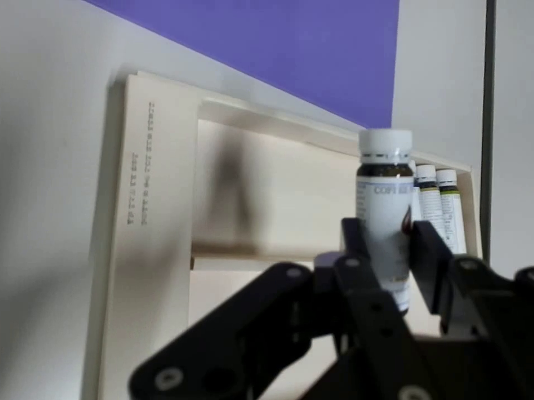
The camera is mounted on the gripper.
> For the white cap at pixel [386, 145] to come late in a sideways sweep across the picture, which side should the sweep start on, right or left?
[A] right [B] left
B
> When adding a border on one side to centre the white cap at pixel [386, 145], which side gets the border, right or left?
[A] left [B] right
B
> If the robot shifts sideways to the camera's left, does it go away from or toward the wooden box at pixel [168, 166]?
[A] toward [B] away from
A
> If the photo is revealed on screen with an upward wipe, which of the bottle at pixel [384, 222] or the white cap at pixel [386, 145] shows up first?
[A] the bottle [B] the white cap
A
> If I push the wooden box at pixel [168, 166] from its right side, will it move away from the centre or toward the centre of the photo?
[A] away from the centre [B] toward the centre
A
